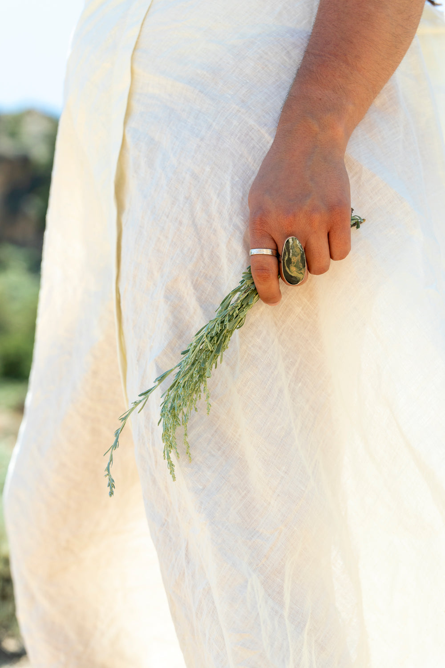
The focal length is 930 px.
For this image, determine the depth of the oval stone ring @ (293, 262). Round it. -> Approx. 27 inches
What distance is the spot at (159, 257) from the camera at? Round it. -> Approx. 29 inches
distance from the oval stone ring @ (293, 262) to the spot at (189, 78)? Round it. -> Approx. 8 inches
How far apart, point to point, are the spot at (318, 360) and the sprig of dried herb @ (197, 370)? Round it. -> Approx. 4 inches
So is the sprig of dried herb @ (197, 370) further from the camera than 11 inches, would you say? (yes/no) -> Yes
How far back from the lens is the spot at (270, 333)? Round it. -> Approx. 28 inches
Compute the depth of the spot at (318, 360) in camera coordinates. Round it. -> Approx. 28 inches
